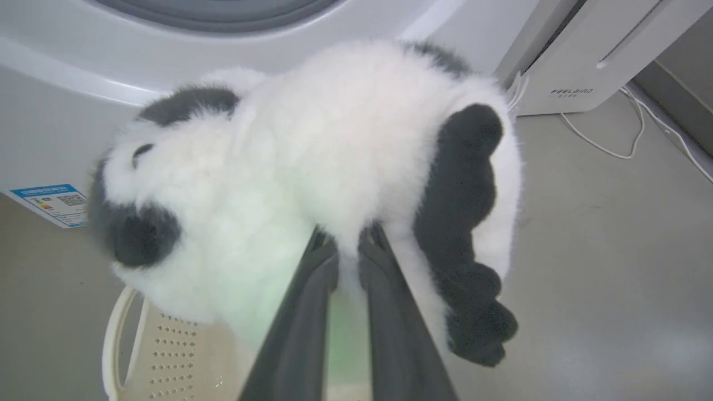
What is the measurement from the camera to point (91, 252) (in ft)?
1.389

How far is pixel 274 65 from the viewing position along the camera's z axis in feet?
0.938

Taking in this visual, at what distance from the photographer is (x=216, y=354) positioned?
0.367 m

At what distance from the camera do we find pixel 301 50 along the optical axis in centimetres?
27.8

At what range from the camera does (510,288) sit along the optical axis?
0.485 meters

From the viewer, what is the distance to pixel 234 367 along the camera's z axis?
0.365m

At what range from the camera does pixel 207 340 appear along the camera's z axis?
362 millimetres

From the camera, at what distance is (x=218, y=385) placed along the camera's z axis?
34.9 centimetres

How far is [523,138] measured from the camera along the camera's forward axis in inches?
27.83

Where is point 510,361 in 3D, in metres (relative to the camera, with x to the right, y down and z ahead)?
(0.245, 0.262, 0.415)
